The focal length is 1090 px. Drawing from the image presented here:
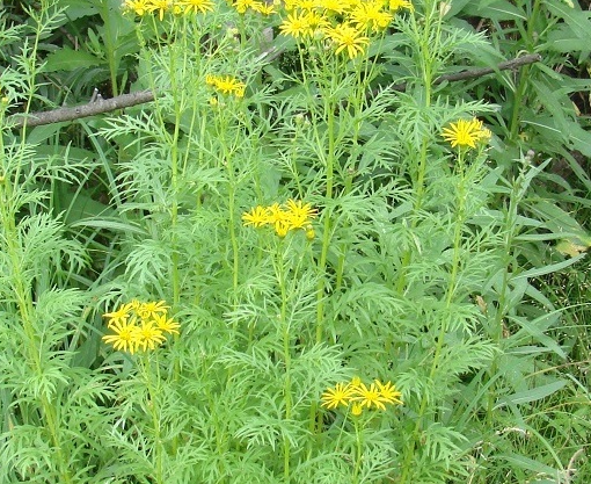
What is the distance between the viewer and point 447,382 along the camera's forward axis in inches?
82.4

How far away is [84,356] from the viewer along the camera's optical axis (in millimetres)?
2627

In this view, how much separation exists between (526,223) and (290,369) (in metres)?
1.10

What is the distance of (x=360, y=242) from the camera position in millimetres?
2087

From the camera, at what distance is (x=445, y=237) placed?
2098 millimetres

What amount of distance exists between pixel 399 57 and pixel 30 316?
987 mm

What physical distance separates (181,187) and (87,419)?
1.50ft

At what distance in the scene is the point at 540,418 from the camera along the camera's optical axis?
2.92m

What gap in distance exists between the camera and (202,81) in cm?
197

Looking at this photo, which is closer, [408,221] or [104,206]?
[408,221]

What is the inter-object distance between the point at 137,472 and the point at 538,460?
1.17 m

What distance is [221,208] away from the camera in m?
2.03

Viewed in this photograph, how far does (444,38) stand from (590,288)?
1126mm

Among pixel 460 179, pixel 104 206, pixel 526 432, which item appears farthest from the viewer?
pixel 104 206

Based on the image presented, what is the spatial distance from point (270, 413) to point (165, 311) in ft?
0.82

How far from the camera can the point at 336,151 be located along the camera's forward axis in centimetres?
214

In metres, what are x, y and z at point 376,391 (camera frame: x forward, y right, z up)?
(1.71, 0.13, -0.23)

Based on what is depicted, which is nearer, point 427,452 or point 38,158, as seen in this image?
point 427,452

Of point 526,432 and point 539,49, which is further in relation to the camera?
point 539,49

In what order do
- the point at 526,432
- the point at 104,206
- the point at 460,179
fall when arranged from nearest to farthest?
1. the point at 460,179
2. the point at 526,432
3. the point at 104,206

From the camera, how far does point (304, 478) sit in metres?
1.81

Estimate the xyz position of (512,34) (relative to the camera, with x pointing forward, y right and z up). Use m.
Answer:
(3.90, 0.77, 0.74)

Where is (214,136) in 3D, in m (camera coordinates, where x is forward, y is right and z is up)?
(2.03, -0.15, 0.20)
